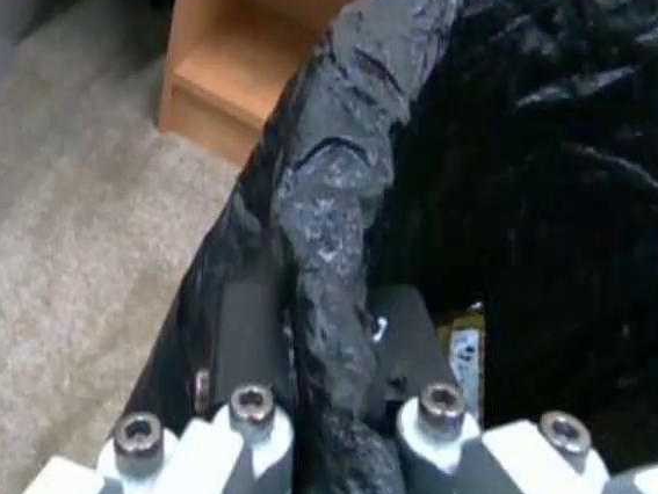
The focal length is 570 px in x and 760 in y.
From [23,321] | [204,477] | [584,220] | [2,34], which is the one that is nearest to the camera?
[204,477]

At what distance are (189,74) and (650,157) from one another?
1.942 ft

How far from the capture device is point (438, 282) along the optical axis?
24.5 cm

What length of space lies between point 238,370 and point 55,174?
1.957 ft

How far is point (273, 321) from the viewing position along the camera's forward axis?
0.107 meters

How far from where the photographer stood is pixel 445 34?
160 mm

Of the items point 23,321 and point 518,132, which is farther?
point 23,321

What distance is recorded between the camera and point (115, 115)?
0.721 meters

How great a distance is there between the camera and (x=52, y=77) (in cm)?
72.1

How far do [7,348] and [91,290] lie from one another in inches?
3.63

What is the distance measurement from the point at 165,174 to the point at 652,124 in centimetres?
56.4

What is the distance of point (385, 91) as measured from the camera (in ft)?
0.447

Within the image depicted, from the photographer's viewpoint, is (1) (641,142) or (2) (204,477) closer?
(2) (204,477)

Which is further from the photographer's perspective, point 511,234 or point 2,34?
point 2,34

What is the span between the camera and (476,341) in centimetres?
26.2

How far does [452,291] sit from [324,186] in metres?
0.146

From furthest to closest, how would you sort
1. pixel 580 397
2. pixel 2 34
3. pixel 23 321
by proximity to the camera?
pixel 2 34, pixel 23 321, pixel 580 397

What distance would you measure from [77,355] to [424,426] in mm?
454

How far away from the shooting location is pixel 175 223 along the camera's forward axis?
63.5 cm

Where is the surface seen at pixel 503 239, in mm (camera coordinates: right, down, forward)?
(70, -2, 242)

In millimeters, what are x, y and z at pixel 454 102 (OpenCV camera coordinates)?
(40, -35, 191)

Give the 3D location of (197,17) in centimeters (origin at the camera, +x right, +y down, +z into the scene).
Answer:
(-17.2, -22.4, 73.4)

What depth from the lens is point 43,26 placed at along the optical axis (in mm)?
791
